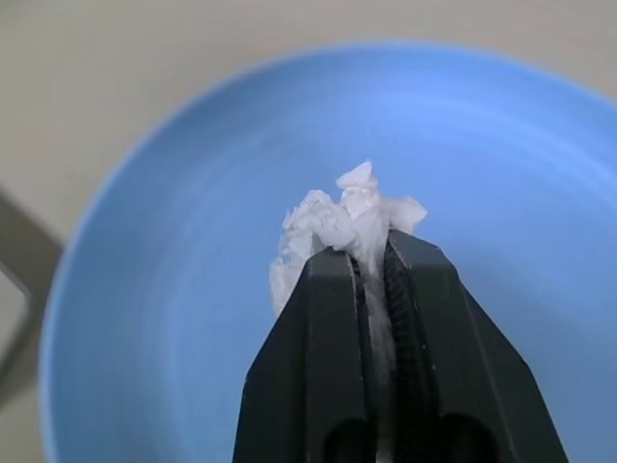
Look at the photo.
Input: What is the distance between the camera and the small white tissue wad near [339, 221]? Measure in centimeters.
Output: around 9.6 cm
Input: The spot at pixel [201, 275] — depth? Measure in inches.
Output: around 6.5 in
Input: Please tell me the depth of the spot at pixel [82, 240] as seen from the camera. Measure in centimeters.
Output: around 14.8 cm
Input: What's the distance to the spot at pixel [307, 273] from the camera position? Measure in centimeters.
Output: around 8.0 cm
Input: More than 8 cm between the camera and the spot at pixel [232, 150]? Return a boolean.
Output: true
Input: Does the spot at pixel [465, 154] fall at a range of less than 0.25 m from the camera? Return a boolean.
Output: true
